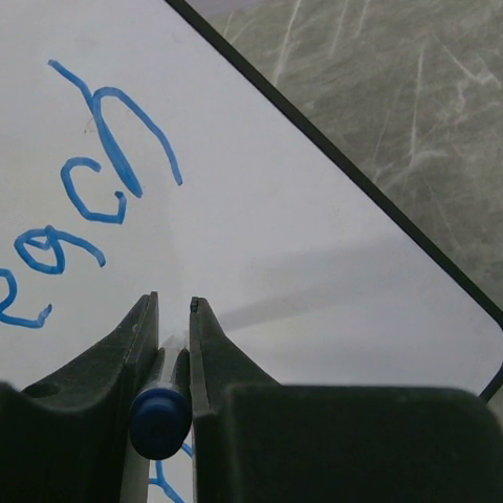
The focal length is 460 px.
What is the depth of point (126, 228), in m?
0.193
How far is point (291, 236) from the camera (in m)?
0.202
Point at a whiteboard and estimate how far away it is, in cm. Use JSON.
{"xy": [87, 109], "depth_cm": 18.6}
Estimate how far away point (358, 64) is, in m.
0.357
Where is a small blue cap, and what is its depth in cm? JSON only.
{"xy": [160, 408], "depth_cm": 8.0}
